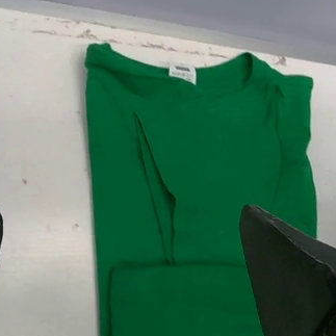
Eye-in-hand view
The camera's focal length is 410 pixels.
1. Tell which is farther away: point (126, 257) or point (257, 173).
point (257, 173)
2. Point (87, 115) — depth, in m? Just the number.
0.368
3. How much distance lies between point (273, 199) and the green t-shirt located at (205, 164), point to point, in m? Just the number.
0.081
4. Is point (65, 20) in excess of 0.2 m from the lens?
yep
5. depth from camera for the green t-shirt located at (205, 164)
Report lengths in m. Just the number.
0.401
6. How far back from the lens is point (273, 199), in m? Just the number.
0.422
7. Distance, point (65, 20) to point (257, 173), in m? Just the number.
0.248
